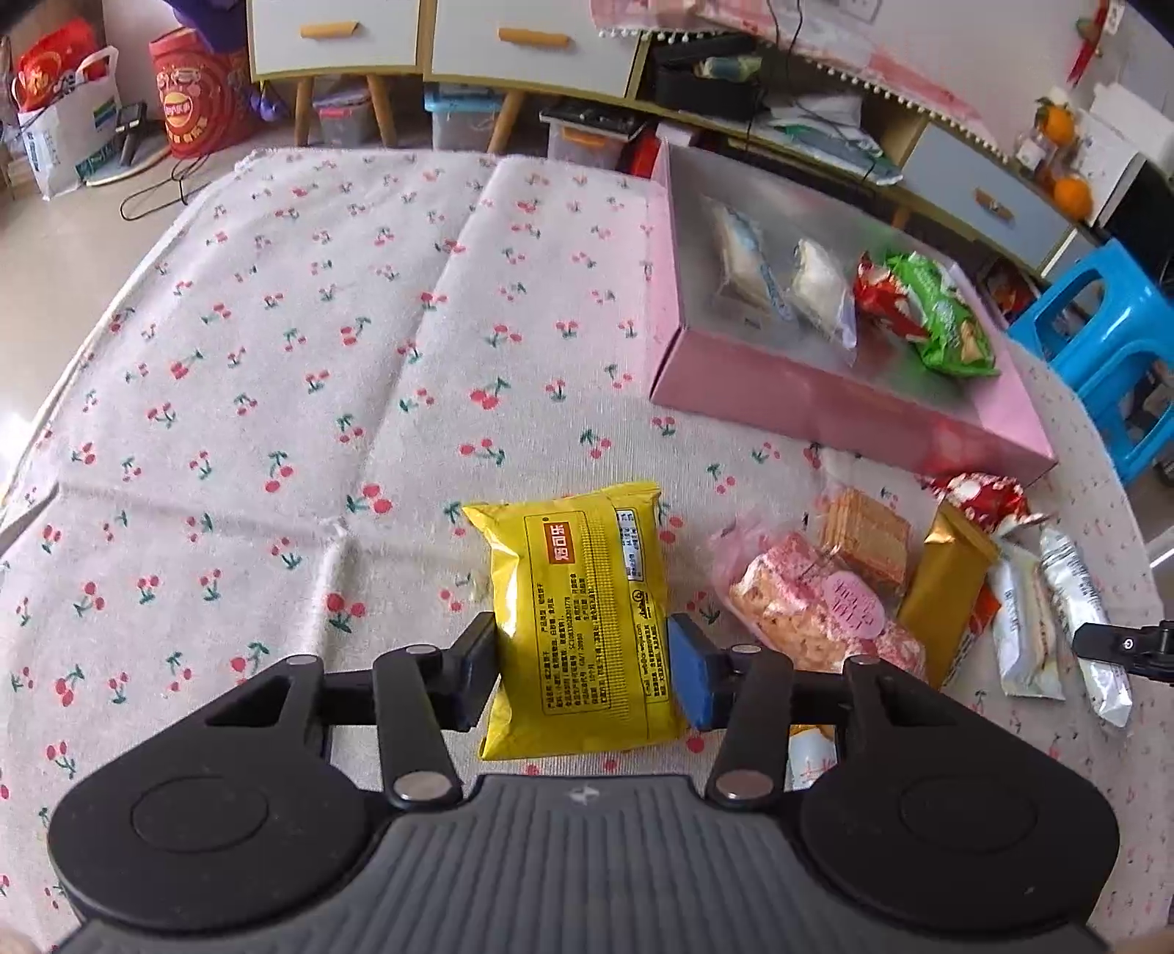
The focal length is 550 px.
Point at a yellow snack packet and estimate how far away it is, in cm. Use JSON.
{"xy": [580, 616], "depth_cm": 14.2}
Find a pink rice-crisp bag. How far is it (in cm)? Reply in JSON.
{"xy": [815, 609], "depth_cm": 16.0}
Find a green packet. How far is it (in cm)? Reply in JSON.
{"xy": [942, 316], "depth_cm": 27.9}
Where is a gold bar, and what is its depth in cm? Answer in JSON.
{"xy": [946, 586], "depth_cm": 19.3}
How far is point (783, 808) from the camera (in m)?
0.06
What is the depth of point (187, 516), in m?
0.17
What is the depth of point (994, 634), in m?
0.21
